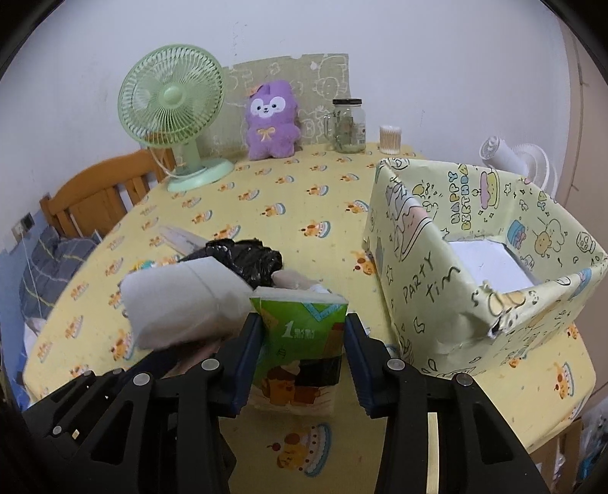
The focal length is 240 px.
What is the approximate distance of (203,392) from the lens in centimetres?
5.9

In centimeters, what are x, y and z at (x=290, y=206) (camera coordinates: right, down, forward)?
(-1.9, -5.9, 34.2)

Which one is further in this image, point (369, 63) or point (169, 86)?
point (369, 63)

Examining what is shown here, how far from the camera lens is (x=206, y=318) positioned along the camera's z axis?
5.36 inches

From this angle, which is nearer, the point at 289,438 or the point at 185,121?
the point at 289,438

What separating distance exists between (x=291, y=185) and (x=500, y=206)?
0.328 metres

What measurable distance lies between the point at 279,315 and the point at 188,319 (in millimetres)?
61

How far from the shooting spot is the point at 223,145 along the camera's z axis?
2.111 feet

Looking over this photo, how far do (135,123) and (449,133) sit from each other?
2.751 ft

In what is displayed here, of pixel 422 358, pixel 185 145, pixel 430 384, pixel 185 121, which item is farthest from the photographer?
pixel 185 145

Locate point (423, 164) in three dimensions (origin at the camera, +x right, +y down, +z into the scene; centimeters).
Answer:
(10.4, -7.4, 17.9)

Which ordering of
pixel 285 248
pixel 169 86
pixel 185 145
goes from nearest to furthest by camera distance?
1. pixel 285 248
2. pixel 169 86
3. pixel 185 145

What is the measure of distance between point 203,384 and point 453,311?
96 mm

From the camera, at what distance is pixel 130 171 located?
0.628 metres

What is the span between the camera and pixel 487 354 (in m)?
0.080

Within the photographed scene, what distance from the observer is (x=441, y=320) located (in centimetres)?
8.6

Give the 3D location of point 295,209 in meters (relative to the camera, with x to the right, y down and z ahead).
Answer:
(-0.012, -0.053, 0.334)

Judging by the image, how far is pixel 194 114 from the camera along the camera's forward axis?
368 millimetres

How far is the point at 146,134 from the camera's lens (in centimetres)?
33.7

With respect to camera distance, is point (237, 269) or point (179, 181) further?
point (179, 181)

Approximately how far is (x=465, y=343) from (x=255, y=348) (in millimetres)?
90

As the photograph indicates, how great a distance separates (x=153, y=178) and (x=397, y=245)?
0.827 m

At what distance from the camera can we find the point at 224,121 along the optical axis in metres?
0.598
